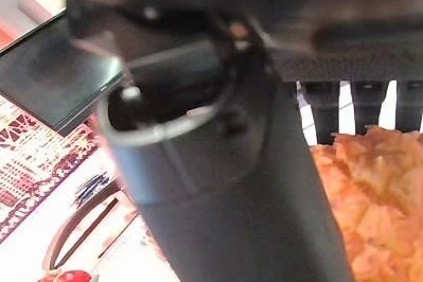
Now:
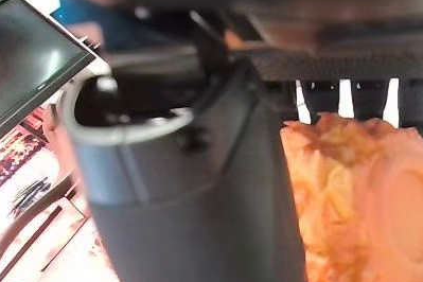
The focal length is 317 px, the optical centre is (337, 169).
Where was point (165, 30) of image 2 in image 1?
on the gripper
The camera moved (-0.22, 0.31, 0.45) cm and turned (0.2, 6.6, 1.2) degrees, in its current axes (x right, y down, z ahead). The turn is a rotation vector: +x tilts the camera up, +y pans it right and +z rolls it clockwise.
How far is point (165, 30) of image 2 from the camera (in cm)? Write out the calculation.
Same point in image 1: it moves with the camera, so can't triangulate
Estimated depth: about 4.7 cm
